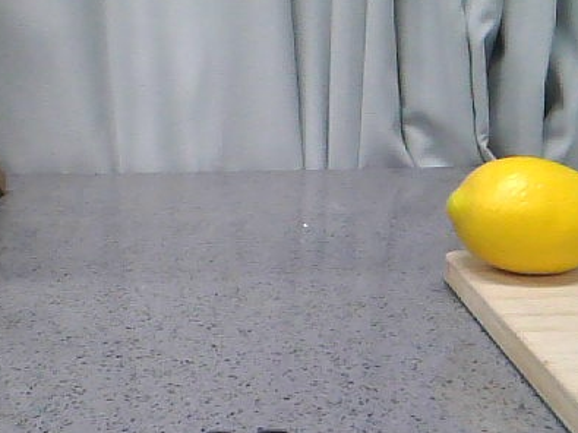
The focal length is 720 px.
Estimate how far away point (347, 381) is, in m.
0.337
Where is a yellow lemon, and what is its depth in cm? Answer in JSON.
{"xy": [531, 215], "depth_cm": 37.5}
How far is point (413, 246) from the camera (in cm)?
51.8
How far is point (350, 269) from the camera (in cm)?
47.5
